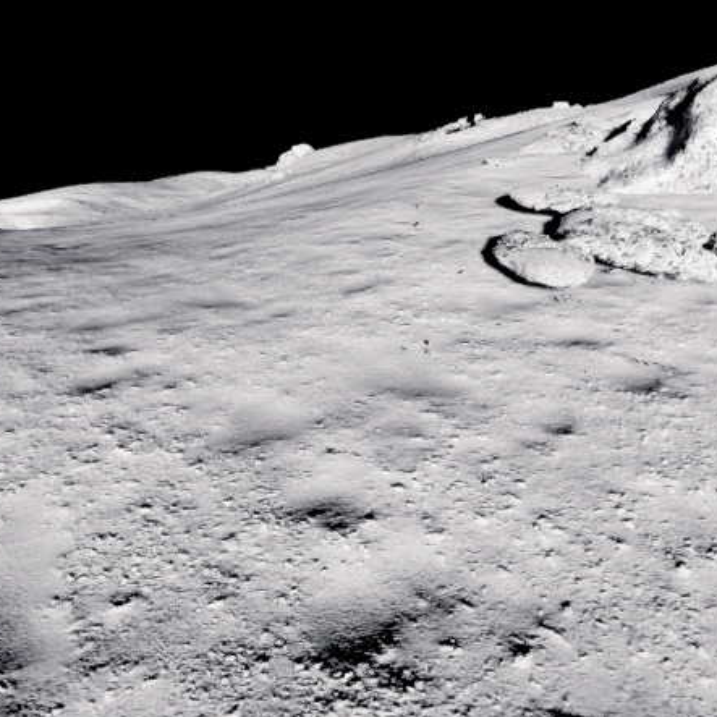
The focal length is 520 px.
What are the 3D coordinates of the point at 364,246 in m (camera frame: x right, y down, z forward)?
(0.10, -2.19, 10.19)

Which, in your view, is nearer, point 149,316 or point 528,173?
point 149,316

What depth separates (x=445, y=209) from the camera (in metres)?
12.3

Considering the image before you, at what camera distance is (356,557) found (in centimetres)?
344

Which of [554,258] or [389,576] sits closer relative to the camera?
[389,576]

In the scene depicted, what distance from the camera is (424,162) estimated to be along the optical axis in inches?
797

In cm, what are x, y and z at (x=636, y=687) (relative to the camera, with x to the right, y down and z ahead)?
(140, 166, 266)

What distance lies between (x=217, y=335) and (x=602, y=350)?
4.78 m

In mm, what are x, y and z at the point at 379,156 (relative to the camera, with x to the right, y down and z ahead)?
(1948, -19990, 51463)

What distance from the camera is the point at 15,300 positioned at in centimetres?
905

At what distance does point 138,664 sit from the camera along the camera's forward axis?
2754 millimetres

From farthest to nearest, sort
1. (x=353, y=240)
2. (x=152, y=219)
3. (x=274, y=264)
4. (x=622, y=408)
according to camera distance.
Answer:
(x=152, y=219), (x=353, y=240), (x=274, y=264), (x=622, y=408)

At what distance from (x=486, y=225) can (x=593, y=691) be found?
9.34 metres

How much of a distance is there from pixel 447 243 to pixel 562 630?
784 cm

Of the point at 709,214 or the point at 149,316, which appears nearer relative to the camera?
the point at 149,316

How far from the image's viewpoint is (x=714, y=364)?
5882mm

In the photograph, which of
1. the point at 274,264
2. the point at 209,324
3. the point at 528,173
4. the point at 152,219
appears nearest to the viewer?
the point at 209,324

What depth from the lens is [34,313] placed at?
8.25 metres

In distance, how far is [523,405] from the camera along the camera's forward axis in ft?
16.7

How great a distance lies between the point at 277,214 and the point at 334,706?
46.2 feet

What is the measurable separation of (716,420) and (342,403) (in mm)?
3451

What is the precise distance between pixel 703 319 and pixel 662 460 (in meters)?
3.43

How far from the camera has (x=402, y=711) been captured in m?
2.53
